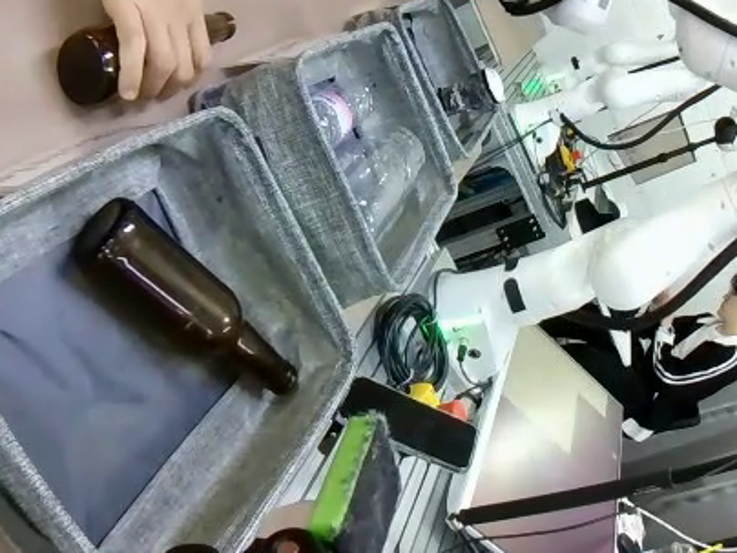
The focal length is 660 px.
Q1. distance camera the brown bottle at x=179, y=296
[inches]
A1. 16.6 inches

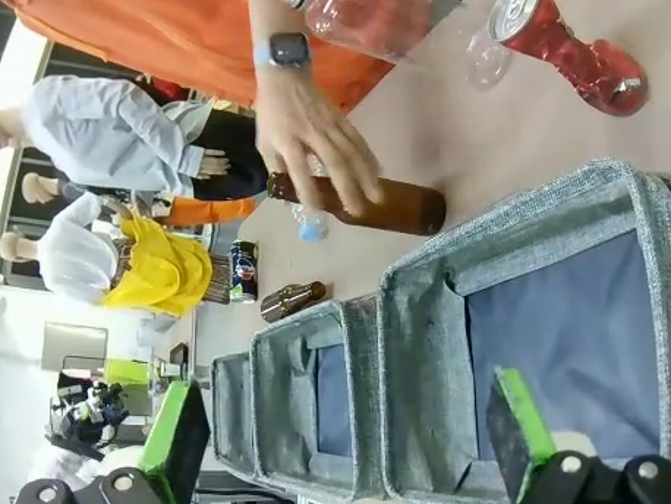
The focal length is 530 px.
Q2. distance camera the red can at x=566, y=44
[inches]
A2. 12.4 inches

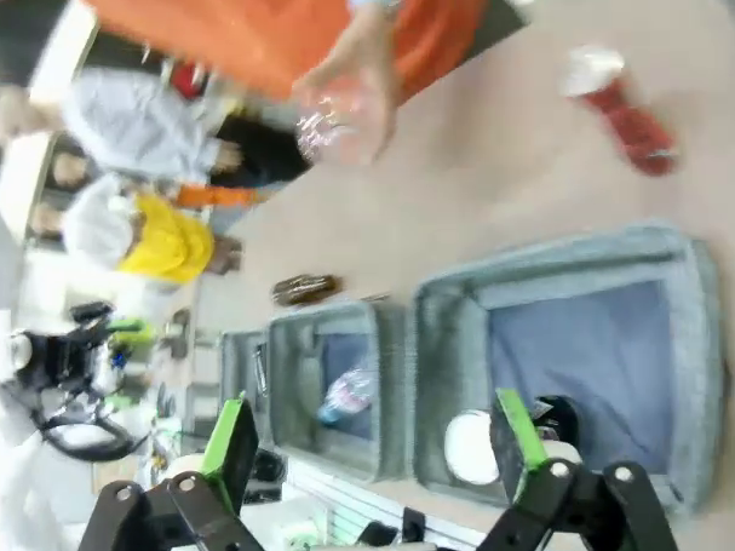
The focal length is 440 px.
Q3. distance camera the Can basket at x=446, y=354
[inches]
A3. 18.5 inches

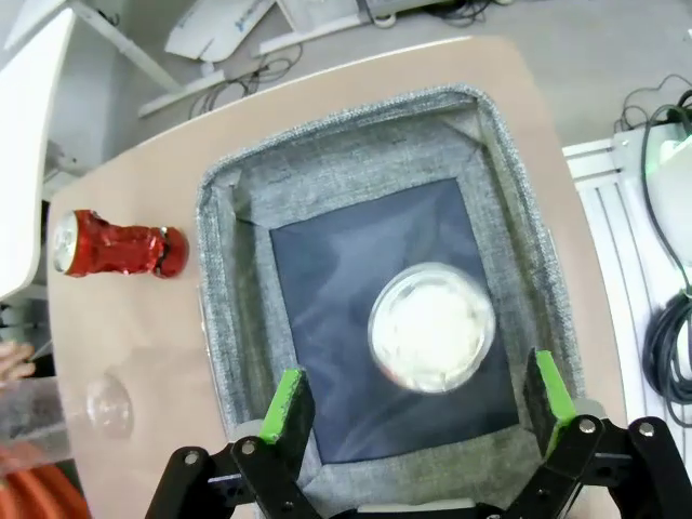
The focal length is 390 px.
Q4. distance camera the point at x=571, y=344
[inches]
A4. 7.7 inches

